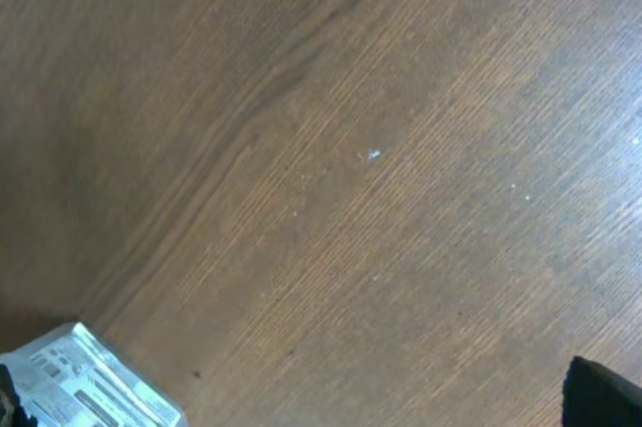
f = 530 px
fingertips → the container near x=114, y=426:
23.8 cm
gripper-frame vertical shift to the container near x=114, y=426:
16.7 cm down
